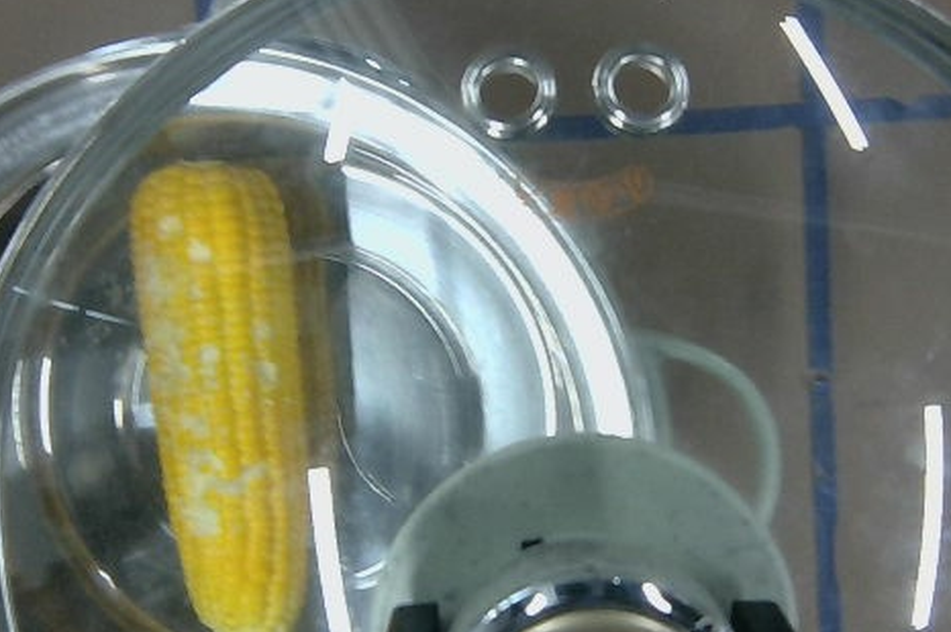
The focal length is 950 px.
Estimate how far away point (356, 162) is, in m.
0.276
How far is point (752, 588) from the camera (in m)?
0.154
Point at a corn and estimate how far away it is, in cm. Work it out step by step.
Position in the image: (209, 227)
Edges: (158, 439), (302, 423)
Span in the image = sqrt((302 - 158)**2 + (439 - 423)**2) = 145 px
Real span ~ 4.3 cm
Distance = focal length * real span / span in the image = 950 * 4.3 / 145 = 28.2 cm
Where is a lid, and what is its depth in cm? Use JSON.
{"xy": [658, 180], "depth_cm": 38.2}
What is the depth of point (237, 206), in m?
0.280
